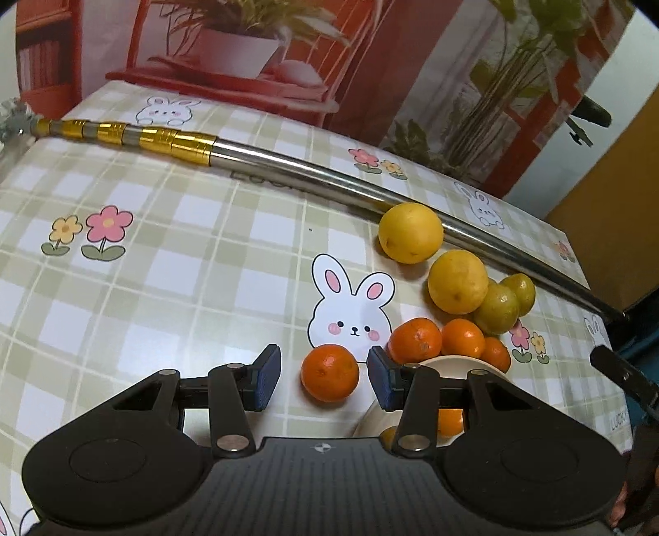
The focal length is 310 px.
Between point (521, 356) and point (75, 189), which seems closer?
point (75, 189)

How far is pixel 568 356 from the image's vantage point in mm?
300

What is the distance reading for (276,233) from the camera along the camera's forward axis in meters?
0.244

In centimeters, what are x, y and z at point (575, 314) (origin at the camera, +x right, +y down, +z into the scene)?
(39.1, 5.6, 35.9)

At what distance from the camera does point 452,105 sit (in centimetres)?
50.5

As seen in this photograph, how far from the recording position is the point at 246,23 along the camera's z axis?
0.359m

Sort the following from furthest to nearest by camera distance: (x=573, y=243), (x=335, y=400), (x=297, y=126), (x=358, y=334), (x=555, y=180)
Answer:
1. (x=555, y=180)
2. (x=573, y=243)
3. (x=297, y=126)
4. (x=358, y=334)
5. (x=335, y=400)

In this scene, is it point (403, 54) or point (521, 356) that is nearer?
point (521, 356)

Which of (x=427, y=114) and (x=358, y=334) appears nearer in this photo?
(x=358, y=334)

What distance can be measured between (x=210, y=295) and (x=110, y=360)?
0.264 feet

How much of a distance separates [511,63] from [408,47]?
0.216 m

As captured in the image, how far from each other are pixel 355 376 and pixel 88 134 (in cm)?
33.4

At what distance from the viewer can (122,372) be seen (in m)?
0.148

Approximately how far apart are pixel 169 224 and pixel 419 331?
198 mm

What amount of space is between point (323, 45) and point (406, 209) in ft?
1.231

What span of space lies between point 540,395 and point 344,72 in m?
0.559

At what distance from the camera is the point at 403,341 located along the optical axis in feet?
0.648

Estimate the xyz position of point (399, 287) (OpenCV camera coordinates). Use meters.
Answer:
(0.064, 0.008, 0.258)

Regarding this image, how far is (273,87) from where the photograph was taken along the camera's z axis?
1.537ft

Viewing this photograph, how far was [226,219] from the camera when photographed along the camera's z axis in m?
0.234

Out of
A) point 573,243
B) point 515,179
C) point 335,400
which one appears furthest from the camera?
point 515,179

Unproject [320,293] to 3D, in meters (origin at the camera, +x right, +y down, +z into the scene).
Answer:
(-0.003, 0.011, 0.228)

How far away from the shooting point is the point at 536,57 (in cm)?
37.4
